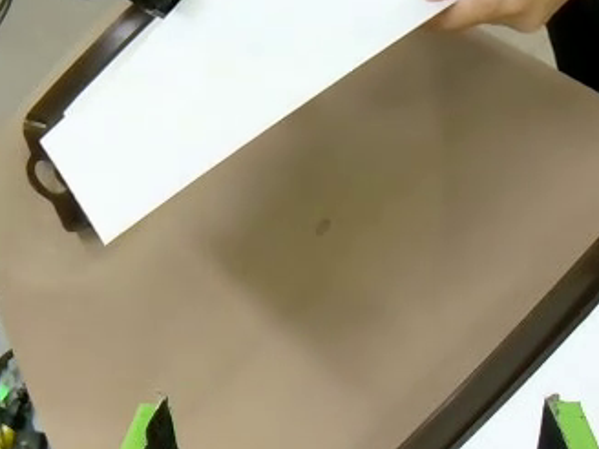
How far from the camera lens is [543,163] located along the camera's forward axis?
0.501m

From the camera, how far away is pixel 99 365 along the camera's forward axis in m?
0.640

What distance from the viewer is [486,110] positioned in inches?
21.60

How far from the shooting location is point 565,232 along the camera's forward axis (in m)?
0.466

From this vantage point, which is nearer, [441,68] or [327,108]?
[441,68]

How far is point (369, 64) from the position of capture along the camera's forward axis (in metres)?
0.639

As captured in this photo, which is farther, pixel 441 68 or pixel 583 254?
pixel 441 68

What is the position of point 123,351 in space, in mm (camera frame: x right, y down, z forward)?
(-177, 125, 632)

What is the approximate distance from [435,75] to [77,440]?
499 mm

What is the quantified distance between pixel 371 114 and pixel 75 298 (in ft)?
1.242

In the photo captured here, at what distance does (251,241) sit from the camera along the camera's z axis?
2.008ft

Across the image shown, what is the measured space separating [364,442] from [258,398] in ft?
0.343

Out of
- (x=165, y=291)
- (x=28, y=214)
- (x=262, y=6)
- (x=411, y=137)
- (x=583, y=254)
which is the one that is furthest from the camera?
(x=28, y=214)

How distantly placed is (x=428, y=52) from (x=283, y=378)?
33.3 cm

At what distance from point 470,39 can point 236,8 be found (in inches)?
9.32

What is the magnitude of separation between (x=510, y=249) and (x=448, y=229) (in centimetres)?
5.6

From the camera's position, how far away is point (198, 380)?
571 mm

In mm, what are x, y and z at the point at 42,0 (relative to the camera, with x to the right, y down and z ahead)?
(-1476, -1258, 3401)

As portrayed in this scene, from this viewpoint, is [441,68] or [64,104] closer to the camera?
[441,68]

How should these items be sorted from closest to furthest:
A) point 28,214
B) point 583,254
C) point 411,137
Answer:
point 583,254 → point 411,137 → point 28,214

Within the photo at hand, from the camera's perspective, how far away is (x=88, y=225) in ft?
2.395

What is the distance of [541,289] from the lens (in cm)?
45.7

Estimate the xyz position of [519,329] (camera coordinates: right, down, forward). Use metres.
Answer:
(0.147, 0.071, 0.420)
